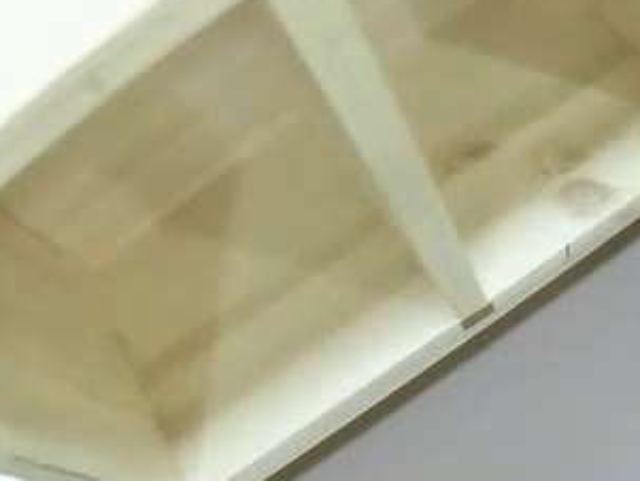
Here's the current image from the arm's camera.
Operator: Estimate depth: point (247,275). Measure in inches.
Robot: Around 18 inches
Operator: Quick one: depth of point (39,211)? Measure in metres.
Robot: Around 0.45 metres
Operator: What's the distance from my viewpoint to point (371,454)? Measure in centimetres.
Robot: Around 46 centimetres
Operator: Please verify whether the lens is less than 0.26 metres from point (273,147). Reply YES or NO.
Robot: NO
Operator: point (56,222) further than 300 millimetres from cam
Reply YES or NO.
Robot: YES
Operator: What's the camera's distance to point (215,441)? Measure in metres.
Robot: Around 0.43 metres
